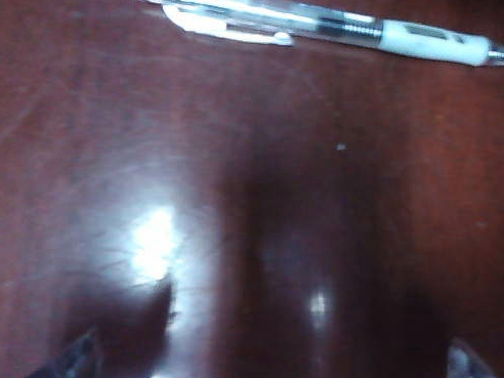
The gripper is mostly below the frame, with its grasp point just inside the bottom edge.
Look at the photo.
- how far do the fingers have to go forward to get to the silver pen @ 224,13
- roughly 104mm
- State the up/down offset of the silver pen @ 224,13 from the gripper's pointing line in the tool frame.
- up 50mm
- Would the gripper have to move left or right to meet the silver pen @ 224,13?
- left
